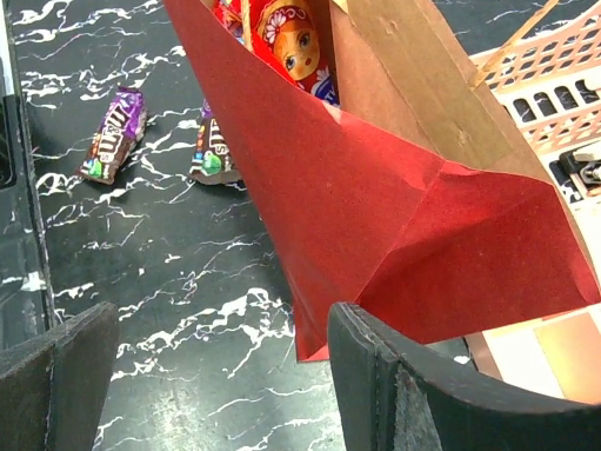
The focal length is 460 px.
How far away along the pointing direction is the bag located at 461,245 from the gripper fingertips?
3.5 in in the pointing direction.
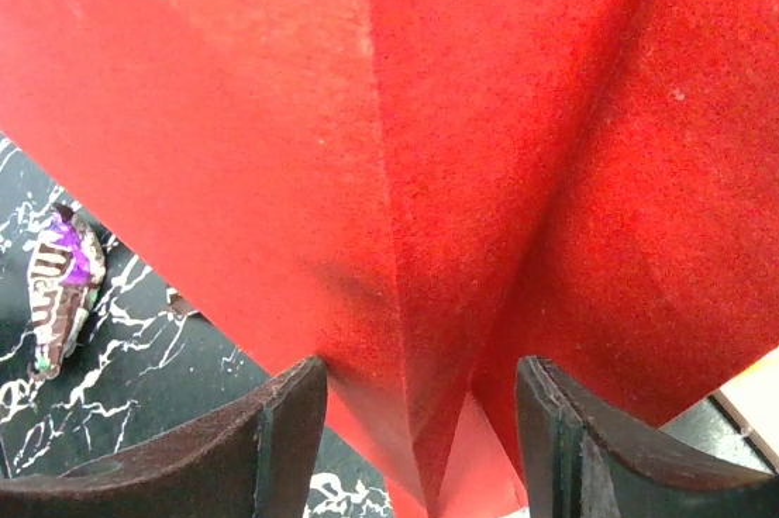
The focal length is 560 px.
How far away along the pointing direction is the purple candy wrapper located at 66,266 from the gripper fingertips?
6.9 in in the pointing direction.
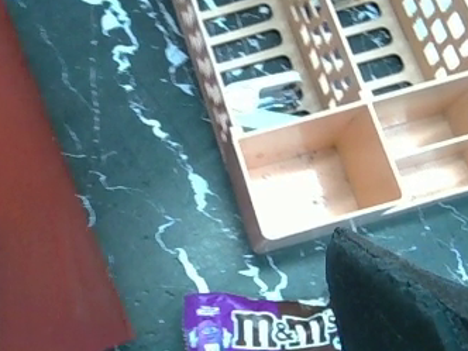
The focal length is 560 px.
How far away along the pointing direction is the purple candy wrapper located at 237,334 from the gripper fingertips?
2.6 in in the pointing direction.
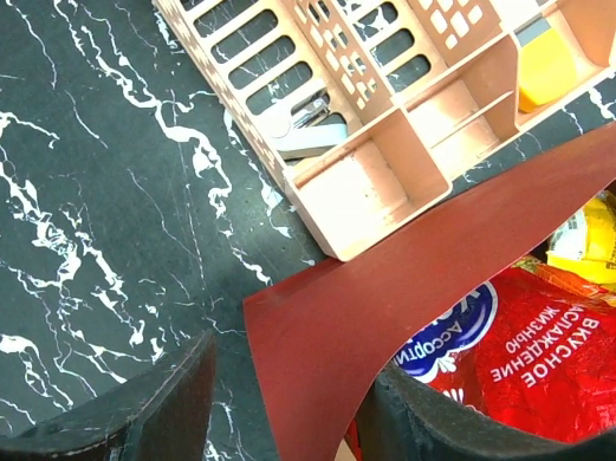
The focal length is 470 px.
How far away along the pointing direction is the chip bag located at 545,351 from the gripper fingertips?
2.1 in in the pointing direction.
